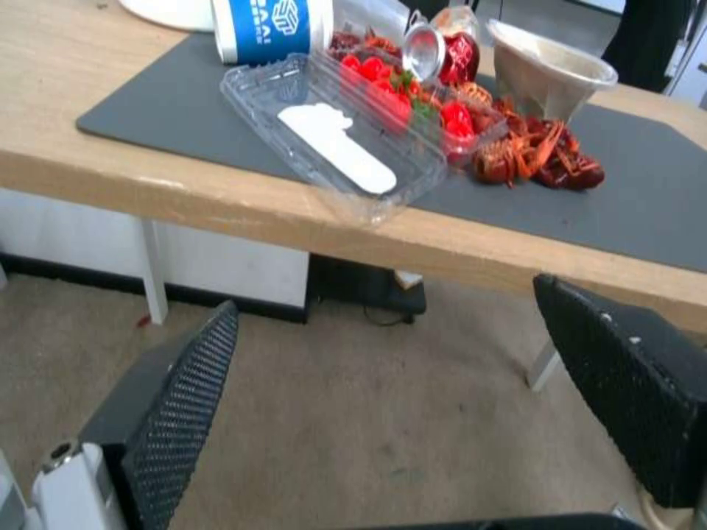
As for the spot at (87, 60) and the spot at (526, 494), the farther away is the spot at (526, 494).
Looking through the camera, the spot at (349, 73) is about 0.347 m away.
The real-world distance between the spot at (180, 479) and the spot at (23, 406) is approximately 1.059 m.
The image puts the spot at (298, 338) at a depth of 1.111 m.
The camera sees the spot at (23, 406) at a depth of 0.816 m.
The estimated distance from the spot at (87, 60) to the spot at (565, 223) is 0.429 m.
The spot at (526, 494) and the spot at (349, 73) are 0.956 m apart.
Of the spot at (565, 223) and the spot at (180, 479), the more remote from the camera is the spot at (565, 223).
